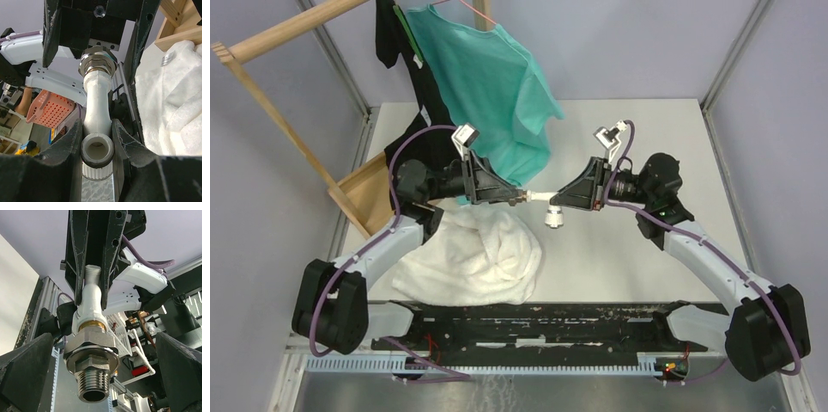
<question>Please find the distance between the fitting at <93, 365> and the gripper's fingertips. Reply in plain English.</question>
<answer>About 4.0cm straight-line.</answer>
